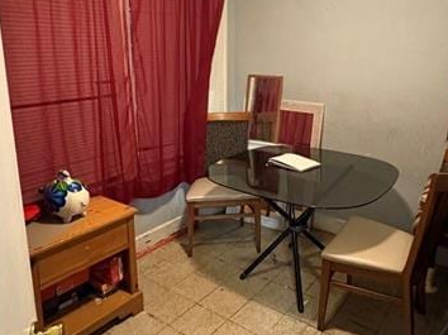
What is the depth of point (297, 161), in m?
2.422
